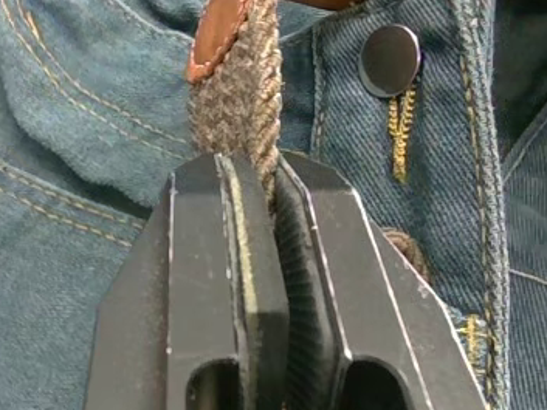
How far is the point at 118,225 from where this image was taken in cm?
14.6

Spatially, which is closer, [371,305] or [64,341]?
[371,305]

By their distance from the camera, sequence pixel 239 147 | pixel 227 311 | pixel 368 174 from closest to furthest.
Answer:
1. pixel 227 311
2. pixel 239 147
3. pixel 368 174

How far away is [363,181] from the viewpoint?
0.399 ft

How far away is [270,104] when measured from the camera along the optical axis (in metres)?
0.087

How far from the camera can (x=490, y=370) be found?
0.104m

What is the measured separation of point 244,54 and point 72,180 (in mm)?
74

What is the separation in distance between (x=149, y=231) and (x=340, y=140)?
2.57 inches

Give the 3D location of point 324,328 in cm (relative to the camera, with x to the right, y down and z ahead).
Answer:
(0.5, 1.2, 6.2)

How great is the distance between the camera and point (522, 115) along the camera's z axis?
180 mm

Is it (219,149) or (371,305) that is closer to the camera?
(371,305)

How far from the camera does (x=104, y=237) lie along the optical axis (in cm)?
14.3

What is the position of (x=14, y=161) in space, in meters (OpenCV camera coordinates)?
(-0.065, -0.011, 0.148)

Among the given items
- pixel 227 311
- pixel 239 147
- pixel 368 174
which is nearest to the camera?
pixel 227 311

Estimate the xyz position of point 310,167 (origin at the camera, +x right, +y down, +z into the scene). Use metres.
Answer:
(0.005, -0.005, 0.083)

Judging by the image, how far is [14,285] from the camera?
0.432 feet

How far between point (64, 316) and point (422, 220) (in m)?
0.077

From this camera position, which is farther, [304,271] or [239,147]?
[239,147]

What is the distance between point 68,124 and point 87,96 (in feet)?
0.036

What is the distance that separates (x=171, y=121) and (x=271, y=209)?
88 millimetres

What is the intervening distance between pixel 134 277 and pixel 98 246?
81 mm

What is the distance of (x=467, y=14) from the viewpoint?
0.361 feet

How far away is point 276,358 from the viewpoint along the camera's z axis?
0.210 ft
